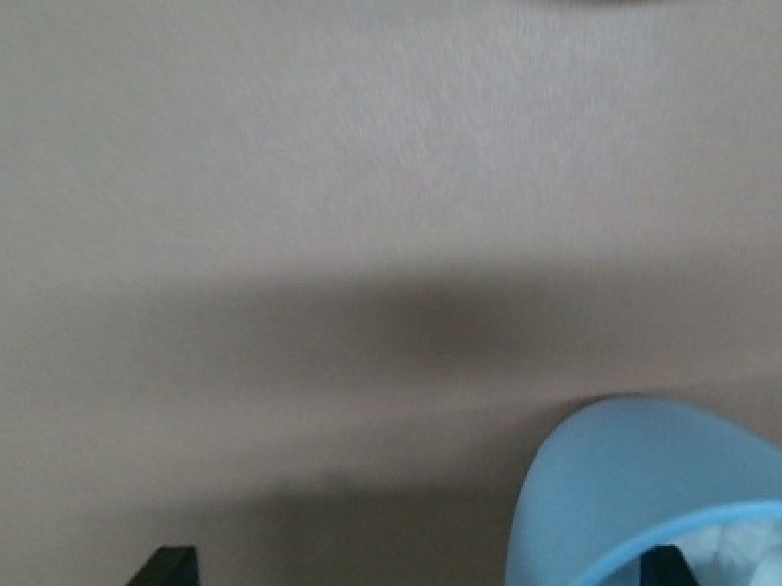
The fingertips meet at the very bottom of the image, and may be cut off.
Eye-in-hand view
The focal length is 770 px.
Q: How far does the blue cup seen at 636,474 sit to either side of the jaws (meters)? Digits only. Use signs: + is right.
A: 0.044
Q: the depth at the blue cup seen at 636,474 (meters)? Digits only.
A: 0.156
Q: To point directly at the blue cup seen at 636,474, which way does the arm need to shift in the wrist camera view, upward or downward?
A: up
